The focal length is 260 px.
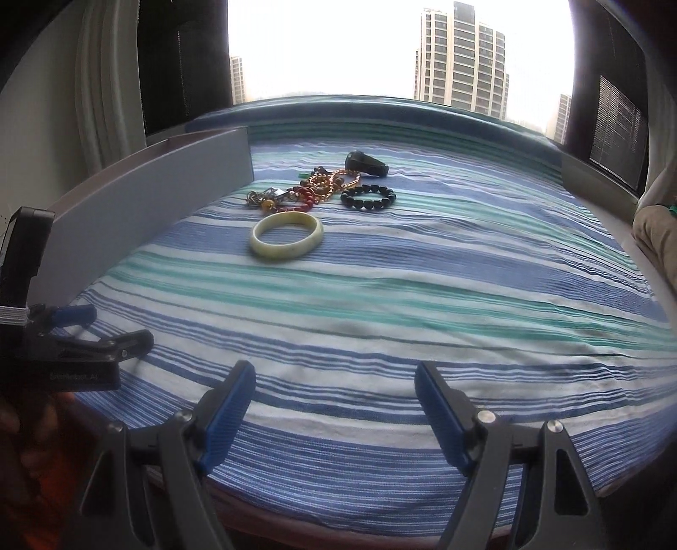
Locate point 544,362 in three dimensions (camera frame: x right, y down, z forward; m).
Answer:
(0.159, 0.054, 0.145)

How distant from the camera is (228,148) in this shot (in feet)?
1.06

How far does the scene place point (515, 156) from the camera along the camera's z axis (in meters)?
0.54

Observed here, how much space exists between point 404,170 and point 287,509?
1.604 feet

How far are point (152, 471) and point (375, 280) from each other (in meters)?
0.22

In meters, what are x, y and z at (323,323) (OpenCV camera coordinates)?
(-0.008, 0.022, 0.180)

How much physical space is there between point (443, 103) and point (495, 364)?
2.811ft

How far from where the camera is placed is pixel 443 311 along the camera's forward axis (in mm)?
186

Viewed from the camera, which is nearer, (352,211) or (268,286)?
(268,286)

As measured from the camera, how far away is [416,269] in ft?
0.73

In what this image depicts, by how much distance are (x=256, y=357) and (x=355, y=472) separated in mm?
93

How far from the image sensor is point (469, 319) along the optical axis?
7.06 inches

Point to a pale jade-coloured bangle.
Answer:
(287, 241)

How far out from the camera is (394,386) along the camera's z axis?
0.14 meters

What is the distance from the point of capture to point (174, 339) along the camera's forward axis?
167 mm

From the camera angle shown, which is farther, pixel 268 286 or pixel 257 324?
pixel 268 286

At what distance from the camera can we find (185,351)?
0.525 feet

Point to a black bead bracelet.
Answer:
[370, 198]

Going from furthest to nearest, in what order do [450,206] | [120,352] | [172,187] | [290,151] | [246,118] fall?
[246,118], [290,151], [450,206], [172,187], [120,352]
